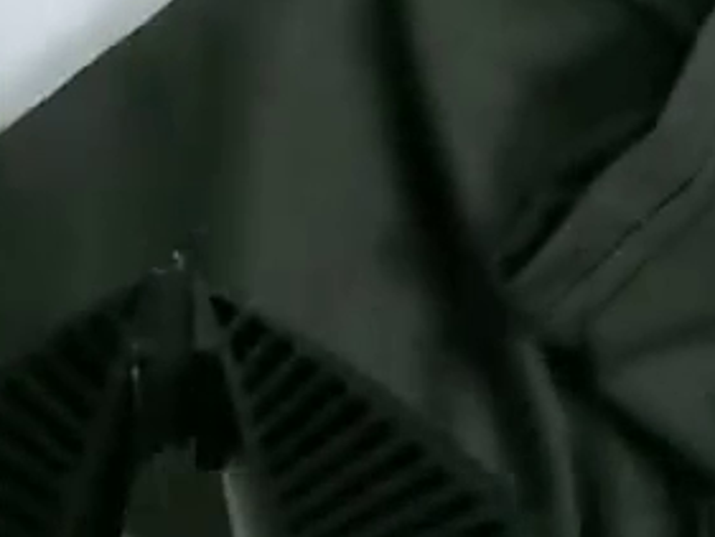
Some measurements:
Straight-line distance, the shirt near (553, 100) to point (19, 123)?
1: 11 cm 2: 6 cm
1
In the actual world, point (459, 95) is how far from point (693, 472)?
1: 17 cm 2: 9 cm
2
What's the length of the vector from point (194, 159) to point (413, 222)?
1: 5 cm 2: 10 cm
1
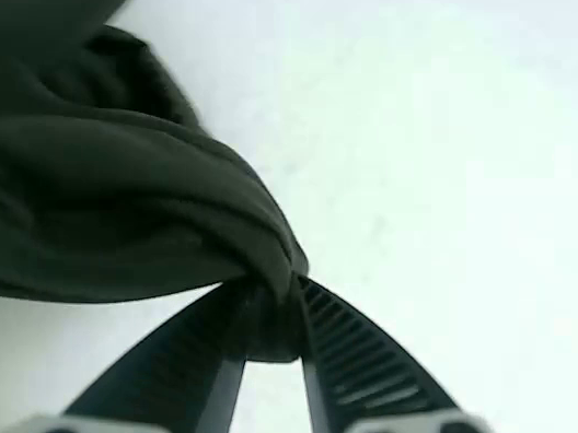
Straight-line distance, the white table near (466, 115) to point (152, 10)?
1: 19 cm 2: 28 cm
1
In the actual world, point (305, 236) is how far from point (345, 167)?
1: 1 cm 2: 9 cm 3: 5 cm 4: 2 cm
3
What's the length of the vector from point (355, 382) to point (473, 395)?
1: 10 cm 2: 21 cm
2
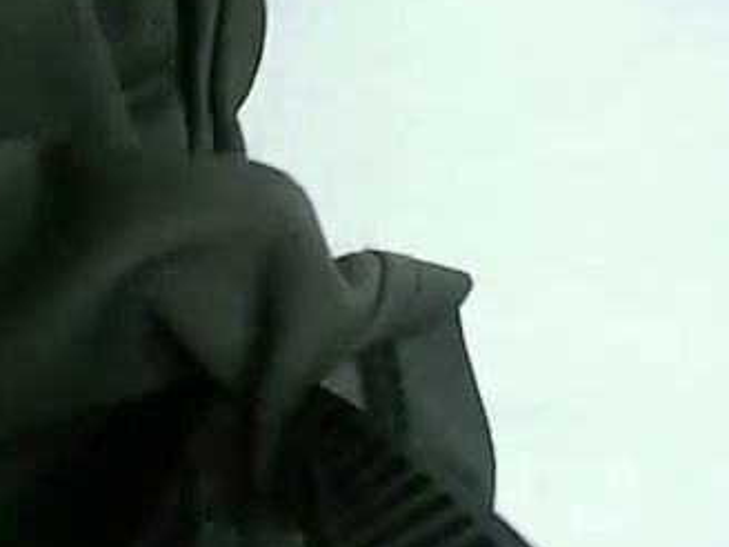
Straight-line distance, point (372, 216) to point (536, 101)?
1: 6 cm 2: 4 cm
2
In the actual world, point (625, 352) is how far from point (327, 199)?
1: 10 cm 2: 6 cm
2
What's the length of the vector from point (421, 85) to point (683, 90)?
1: 5 cm 2: 10 cm
1
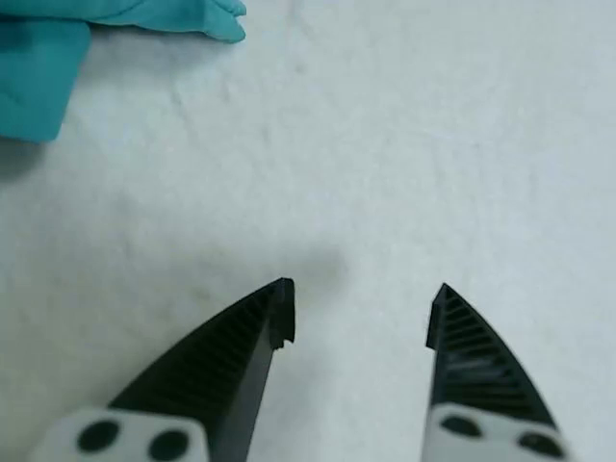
Straight-line distance, point (135, 192) to the bare table near (433, 144)?
1: 11 cm 2: 6 cm
1
In the actual world, point (490, 240) is how far from the teal shirt near (38, 78)?
1: 25 cm 2: 39 cm 3: 11 cm 4: 17 cm
4
What's the length of the vector from point (193, 254) to point (472, 105)?
1: 6 cm 2: 4 cm 3: 9 cm 4: 13 cm
4
